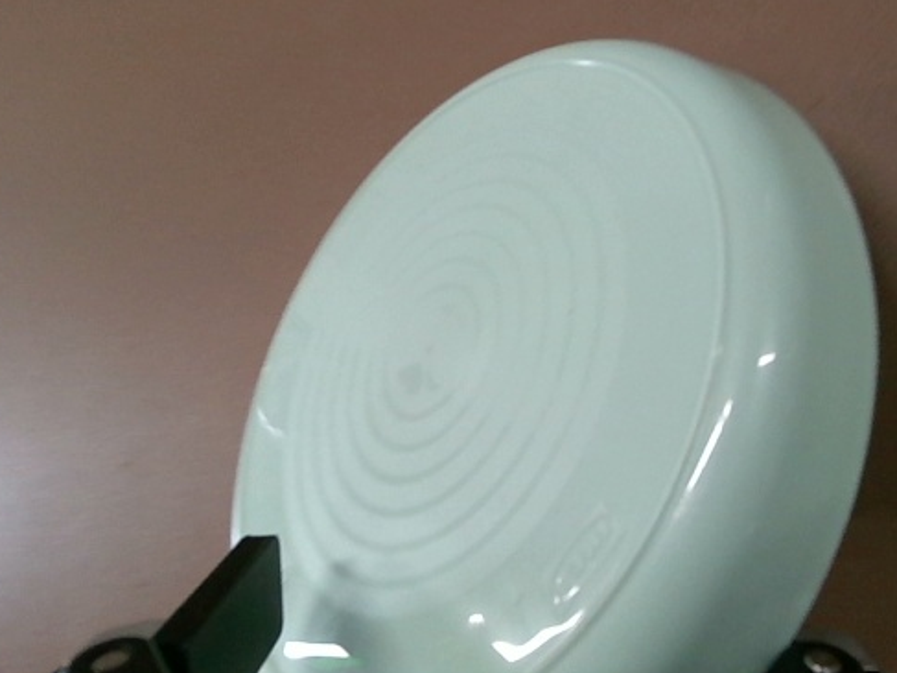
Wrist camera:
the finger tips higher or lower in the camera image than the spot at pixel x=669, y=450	Lower.
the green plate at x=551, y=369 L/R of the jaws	Right.
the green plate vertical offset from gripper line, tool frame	5 centimetres up.
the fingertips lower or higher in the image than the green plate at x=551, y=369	Lower.
